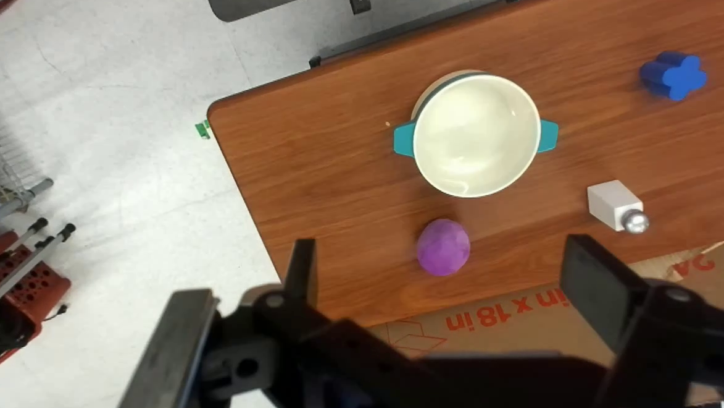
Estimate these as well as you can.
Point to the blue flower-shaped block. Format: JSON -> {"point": [675, 76]}
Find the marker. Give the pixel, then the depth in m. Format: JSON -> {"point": null, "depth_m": null}
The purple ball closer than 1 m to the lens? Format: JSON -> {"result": true}
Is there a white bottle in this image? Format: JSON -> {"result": true}
